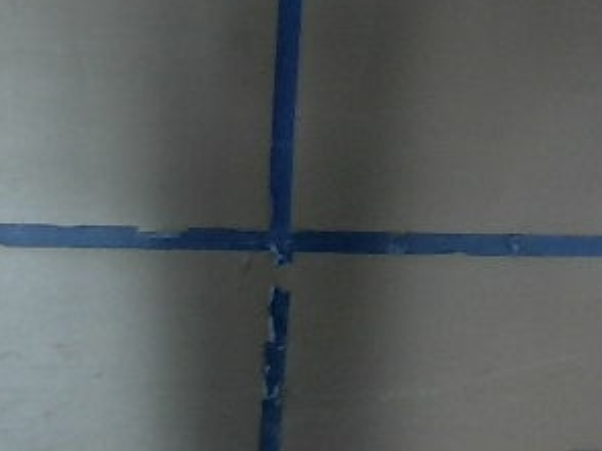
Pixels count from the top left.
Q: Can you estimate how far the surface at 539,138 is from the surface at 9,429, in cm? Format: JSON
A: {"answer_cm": 27.0}
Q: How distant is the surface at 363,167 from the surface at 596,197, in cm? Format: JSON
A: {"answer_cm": 10.6}
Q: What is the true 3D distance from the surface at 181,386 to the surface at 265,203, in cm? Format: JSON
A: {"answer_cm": 9.2}
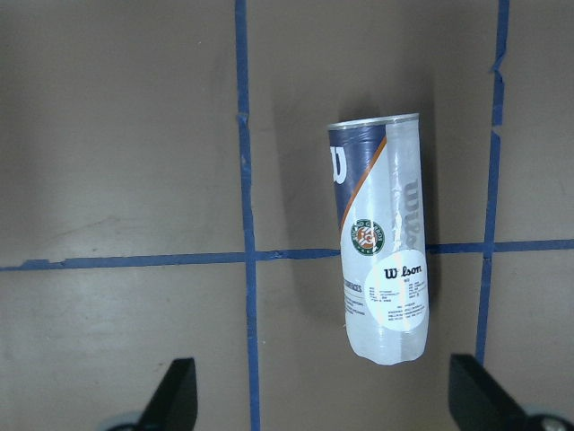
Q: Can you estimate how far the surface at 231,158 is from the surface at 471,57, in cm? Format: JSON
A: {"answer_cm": 23.8}
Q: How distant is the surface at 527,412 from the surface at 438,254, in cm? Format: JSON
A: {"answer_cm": 21.6}
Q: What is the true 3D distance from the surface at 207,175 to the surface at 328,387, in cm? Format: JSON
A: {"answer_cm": 25.2}
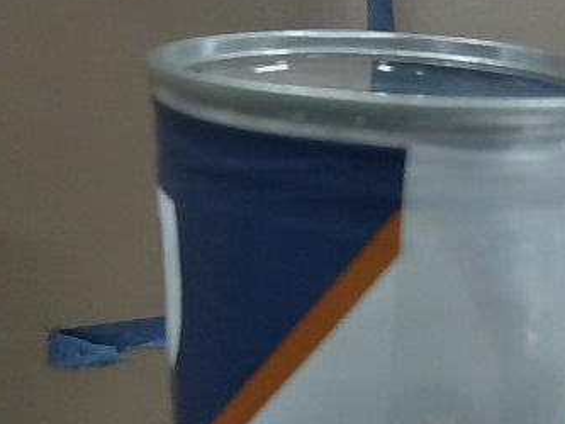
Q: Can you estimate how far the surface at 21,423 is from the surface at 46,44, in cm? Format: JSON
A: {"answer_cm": 11.3}
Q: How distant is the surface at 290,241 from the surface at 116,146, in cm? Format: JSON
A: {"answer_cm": 14.8}
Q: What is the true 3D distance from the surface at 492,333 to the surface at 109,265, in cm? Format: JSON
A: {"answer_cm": 15.3}
